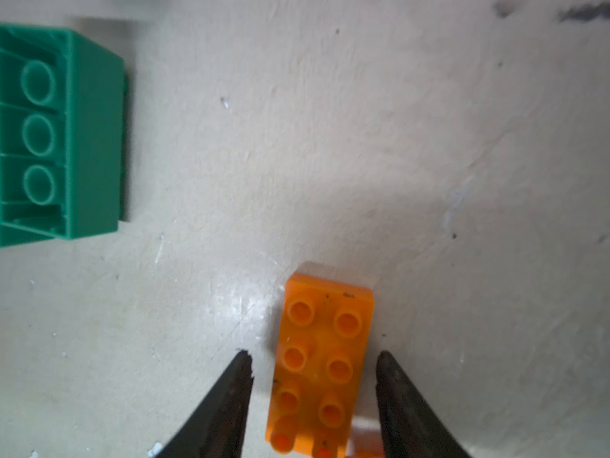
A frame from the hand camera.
The green brick at (57, 77) lies ahead of the gripper tips, along the gripper axis, by 4 cm.
Relative to the gripper, the green brick at (57, 77) is on the left.
The lateral and vertical move bringing the gripper in line with the orange brick at (327, 309) is 1 cm right and 2 cm up.
Seen from the camera, the orange brick at (327, 309) lies at a depth of 9 cm.
